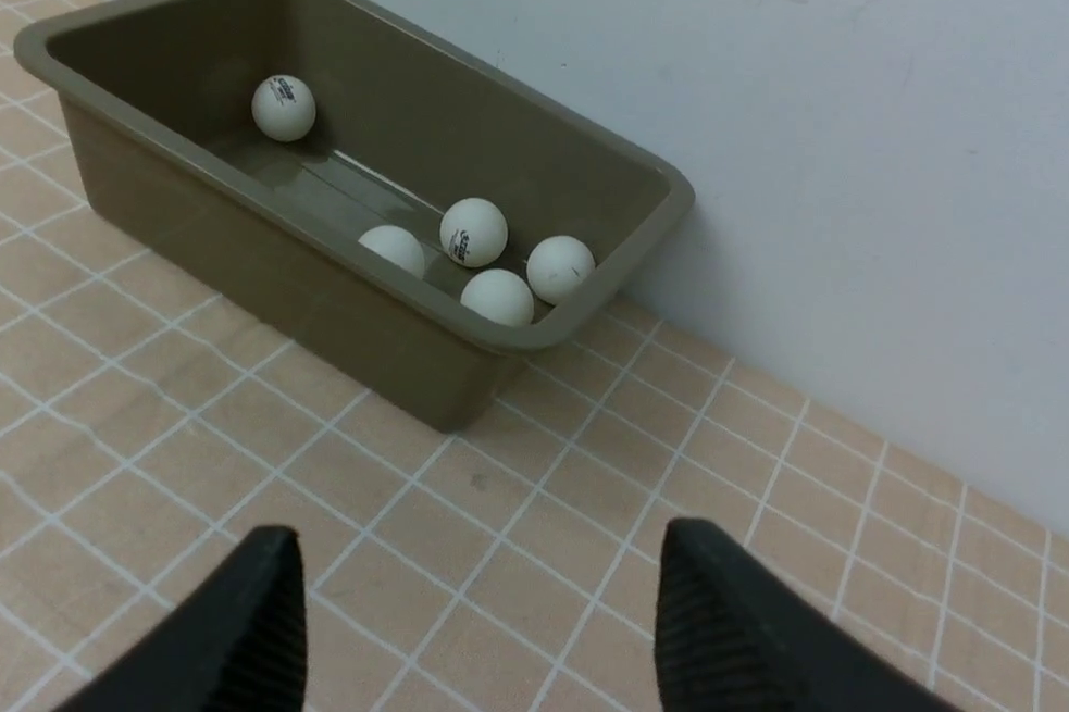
If a short strip of tape had to go all the way around its width, which is it more likely to reach around, the ball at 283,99 or the box at 253,208? the ball
Should the camera pan right to bring the ball to the centre of the shot? no
When carrying the box at 253,208 past obstacles, does the arm need more clearance than with the ball? yes
